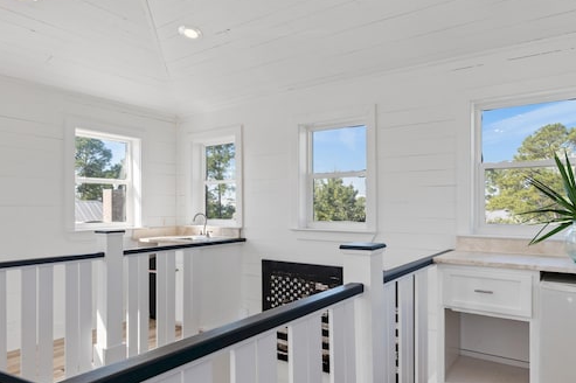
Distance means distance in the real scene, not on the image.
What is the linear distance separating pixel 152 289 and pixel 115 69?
2364mm

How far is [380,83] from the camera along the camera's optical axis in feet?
11.2

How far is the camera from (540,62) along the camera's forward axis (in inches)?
106

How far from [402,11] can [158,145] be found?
324cm

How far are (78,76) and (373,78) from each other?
8.87 feet

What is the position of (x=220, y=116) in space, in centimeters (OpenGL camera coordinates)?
(-78, 86, -455)

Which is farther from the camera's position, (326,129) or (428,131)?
(326,129)

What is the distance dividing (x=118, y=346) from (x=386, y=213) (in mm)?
2337

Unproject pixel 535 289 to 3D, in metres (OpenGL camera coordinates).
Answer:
(1.42, -0.56, -2.19)

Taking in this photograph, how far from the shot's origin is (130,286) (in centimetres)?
295

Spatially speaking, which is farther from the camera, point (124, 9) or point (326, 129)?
point (326, 129)

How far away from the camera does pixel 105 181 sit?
4357 millimetres

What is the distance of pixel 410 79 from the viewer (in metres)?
3.25

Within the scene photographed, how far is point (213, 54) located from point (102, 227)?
2.22 meters

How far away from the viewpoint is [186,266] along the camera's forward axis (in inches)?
136

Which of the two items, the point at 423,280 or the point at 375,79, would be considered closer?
the point at 423,280

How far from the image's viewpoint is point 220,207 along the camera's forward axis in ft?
15.5

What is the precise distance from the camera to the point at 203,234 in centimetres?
464

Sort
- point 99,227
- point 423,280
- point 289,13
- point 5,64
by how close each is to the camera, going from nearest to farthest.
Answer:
point 423,280
point 289,13
point 5,64
point 99,227

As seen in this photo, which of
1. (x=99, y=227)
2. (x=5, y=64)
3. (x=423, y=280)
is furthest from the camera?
(x=99, y=227)

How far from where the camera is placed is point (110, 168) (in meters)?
4.44

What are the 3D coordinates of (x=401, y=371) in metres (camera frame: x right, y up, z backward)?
(0.61, -0.97, -2.05)

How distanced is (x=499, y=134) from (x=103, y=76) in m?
3.52
